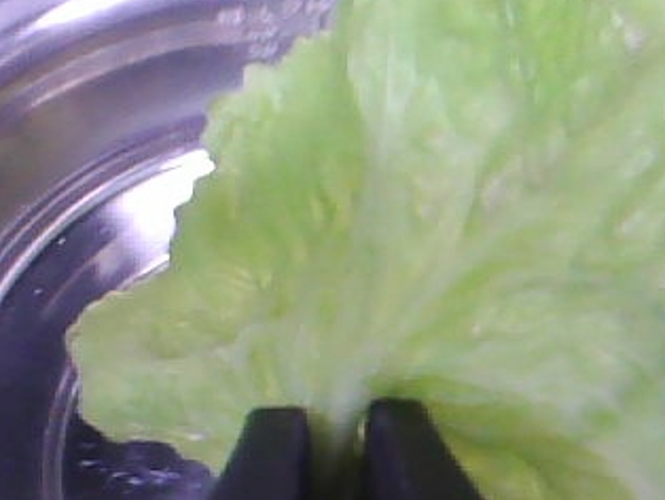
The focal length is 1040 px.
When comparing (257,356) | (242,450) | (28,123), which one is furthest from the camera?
(28,123)

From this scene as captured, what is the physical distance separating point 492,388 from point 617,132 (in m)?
0.042

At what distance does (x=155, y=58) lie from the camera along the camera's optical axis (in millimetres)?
257

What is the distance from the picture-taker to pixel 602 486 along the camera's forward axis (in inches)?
4.69

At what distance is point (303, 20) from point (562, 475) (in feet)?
0.507

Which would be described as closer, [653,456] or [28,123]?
[653,456]

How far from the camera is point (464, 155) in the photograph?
0.423ft

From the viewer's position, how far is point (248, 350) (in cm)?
12.8

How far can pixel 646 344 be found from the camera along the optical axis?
127 mm

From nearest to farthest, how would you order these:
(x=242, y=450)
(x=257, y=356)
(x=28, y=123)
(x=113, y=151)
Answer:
(x=242, y=450)
(x=257, y=356)
(x=28, y=123)
(x=113, y=151)

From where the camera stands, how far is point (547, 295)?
12.6 centimetres

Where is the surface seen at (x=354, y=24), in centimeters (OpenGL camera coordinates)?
(0.3, 2.9, -13.3)

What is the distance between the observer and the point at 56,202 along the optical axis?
0.915ft

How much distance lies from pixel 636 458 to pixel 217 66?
171 millimetres

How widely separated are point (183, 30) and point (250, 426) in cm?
16.2

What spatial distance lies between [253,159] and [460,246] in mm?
32

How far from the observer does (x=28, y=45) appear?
238 millimetres

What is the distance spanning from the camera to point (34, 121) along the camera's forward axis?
0.255 m

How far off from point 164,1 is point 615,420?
16.2 cm

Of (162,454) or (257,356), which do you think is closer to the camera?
(257,356)

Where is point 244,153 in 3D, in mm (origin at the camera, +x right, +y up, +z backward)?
(-12, 13, -140)

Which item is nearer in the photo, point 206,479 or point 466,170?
point 466,170

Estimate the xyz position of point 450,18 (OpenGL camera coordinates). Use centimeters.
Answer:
(1.5, 3.0, -13.3)
